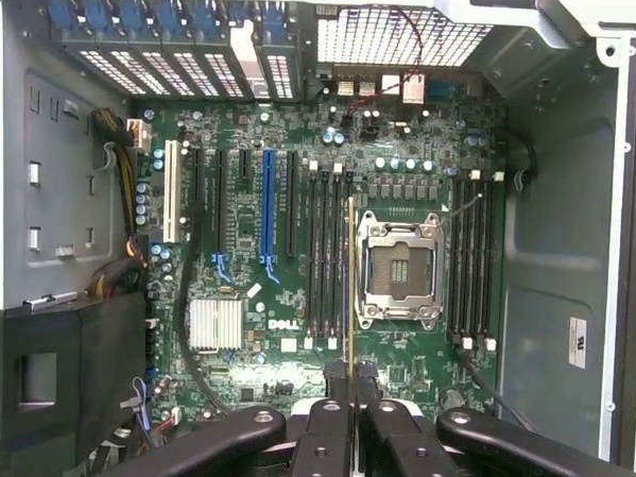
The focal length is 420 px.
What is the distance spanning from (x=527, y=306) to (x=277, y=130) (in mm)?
252

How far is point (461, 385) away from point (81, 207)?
1.117 feet

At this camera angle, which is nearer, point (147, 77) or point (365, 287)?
point (147, 77)

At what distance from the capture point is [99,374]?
0.891 ft

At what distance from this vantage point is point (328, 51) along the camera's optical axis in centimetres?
30.8

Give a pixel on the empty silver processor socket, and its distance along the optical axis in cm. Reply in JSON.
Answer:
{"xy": [400, 267], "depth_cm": 36.4}

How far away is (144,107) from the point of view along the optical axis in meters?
0.365

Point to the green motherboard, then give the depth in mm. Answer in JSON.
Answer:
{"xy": [251, 308], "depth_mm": 367}

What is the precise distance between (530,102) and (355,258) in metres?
0.184

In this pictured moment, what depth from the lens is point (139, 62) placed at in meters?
0.287

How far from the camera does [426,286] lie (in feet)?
1.194

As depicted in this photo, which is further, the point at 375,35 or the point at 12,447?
the point at 375,35

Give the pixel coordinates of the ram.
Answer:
[353,296]

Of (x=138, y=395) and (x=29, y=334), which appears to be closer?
(x=29, y=334)

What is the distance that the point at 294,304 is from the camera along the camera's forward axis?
367 millimetres

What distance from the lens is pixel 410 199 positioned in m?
0.365

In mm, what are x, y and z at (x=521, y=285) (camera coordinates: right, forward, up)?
(166, 336, -38)

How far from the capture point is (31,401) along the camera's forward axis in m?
0.236

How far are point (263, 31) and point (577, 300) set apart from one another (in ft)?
0.842

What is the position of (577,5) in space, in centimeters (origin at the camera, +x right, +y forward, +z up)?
(13.5, 21.8, 12.2)
